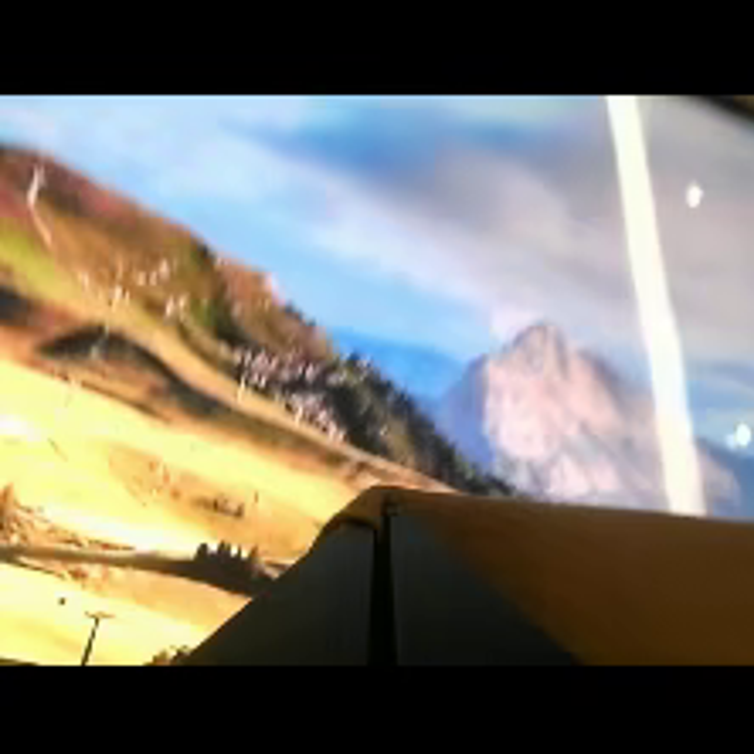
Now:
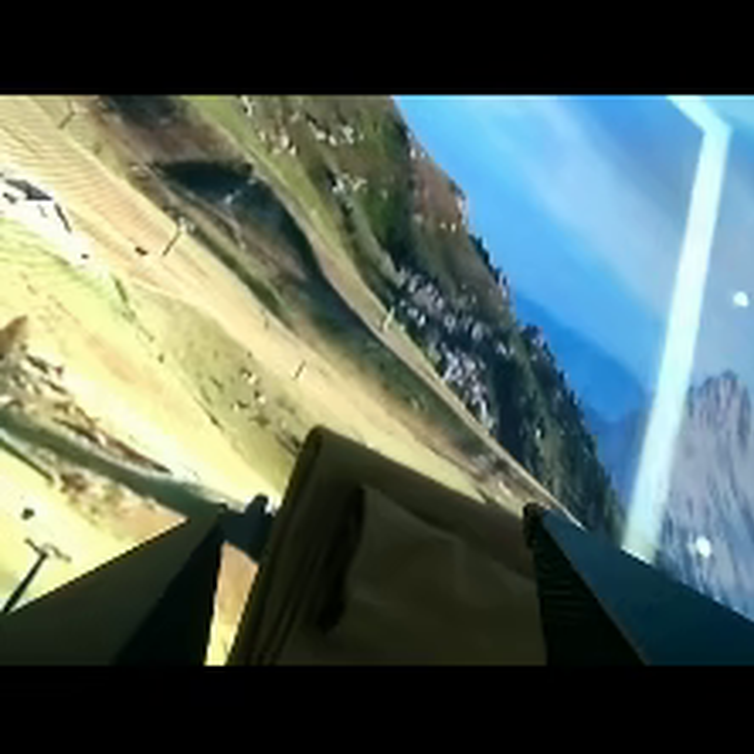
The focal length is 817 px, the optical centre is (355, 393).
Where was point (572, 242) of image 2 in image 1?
[355, 277]
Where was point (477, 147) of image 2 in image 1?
[253, 234]
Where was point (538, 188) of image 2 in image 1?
[314, 246]
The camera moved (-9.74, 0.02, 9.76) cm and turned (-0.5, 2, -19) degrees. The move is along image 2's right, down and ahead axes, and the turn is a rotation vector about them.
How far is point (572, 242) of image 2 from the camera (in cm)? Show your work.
Match in image 1: (355, 277)
Lens distortion: small
Without the rotation = (355, 277) rotated by (0.5, -2, 19) degrees = (366, 272)
Shift in x = 366 - 572 = -206 px
Pixels from centre = 366 - 355 = 11 px
Depth = (focal length · move right - pixels from centre · move ahead) / shift = (817 · (-9.74) - 11 · 9.76) / (-206) = (-7957.58 - 107.36) / (-206) = -8064.94 / (-206) = 39.2 cm
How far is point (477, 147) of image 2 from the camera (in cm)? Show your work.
Match in image 1: (253, 234)
Lens distortion: small
Without the rotation = (253, 234) rotated by (0.5, -2, 19) degrees = (283, 197)
Shift in x = 283 - 477 = -194 px
Pixels from centre = 283 - 355 = -72 px
Depth = (focal length · move right - pixels from centre · move ahead) / shift = (817 · (-9.74) - (-72) · 9.76) / (-194) = (-7957.58 - (-702.72)) / (-194) = -7254.86 / (-194) = 37.4 cm
